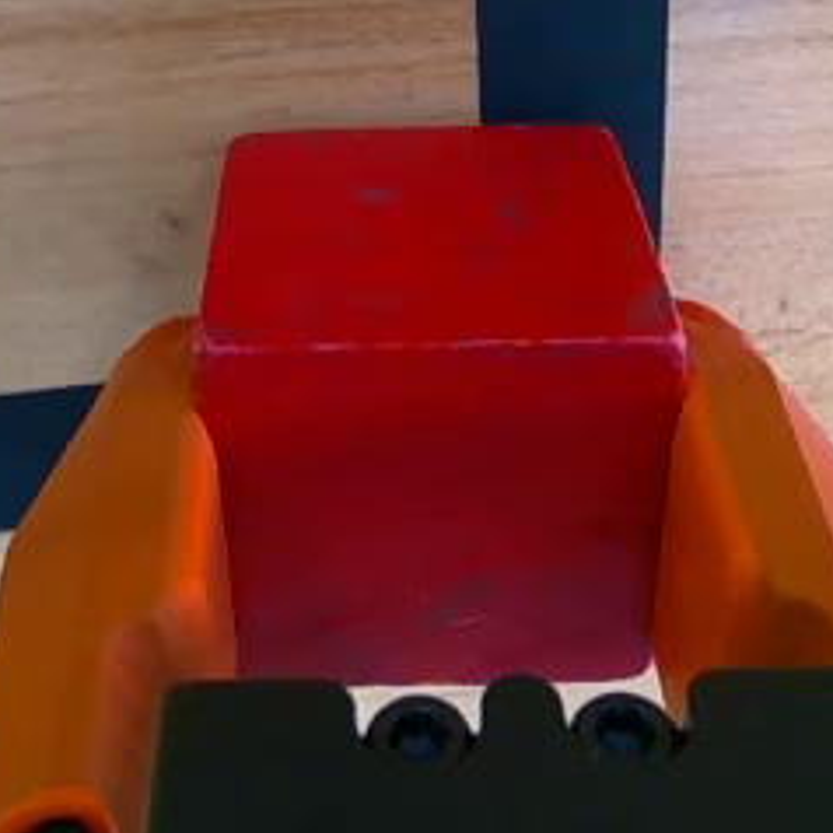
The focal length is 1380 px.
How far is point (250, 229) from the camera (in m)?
0.123
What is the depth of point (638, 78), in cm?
14.5
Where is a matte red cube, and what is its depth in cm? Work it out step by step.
Location: (442, 358)
Edge pixels: (201, 404), (680, 404)
Size in pixels = 680 - 201 = 479 px
Physical size ≈ 3.9 cm
Depth = focal length · physical size / size in pixels = 1380 · 3.9 / 479 = 11.2 cm
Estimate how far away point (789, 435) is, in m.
0.107
